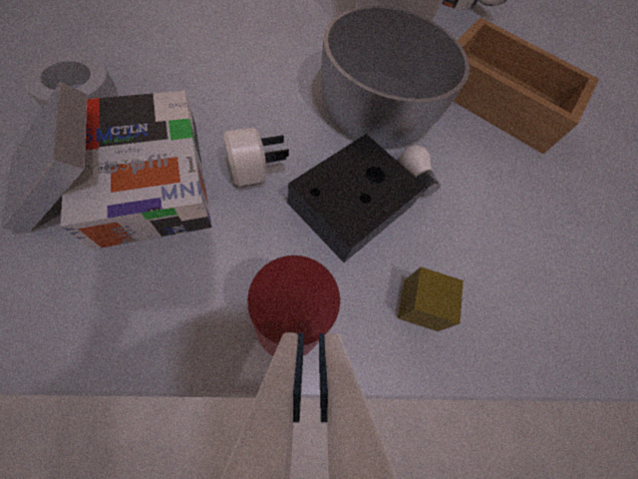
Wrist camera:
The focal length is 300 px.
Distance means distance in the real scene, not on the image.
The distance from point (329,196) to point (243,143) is 0.063 meters.
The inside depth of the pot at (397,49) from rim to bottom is 0.051 meters.
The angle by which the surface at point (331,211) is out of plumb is 90°.
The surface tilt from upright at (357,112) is 5°.
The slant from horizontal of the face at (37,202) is 90°.
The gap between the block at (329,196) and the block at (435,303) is 0.035 meters.
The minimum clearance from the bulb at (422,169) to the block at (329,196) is 0.007 meters.
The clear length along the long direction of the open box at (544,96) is 0.106 meters.
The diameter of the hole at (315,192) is 0.007 meters.
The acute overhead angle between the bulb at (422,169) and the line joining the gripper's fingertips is 70°.
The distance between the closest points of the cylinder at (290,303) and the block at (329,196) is 0.036 meters.
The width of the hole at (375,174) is 0.014 meters.
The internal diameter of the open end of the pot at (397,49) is 0.105 meters.
